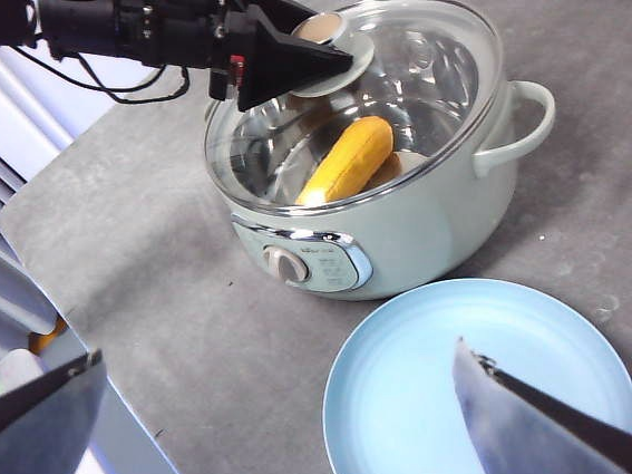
**To back off from the yellow corn at x=348, y=156, should the gripper head left or right in the camera's view?**
left

**Suppose someone pokes the steamer at x=420, y=223 so it slides left in the picture; does it go away from the centre or toward the centre of the frame?**
toward the centre

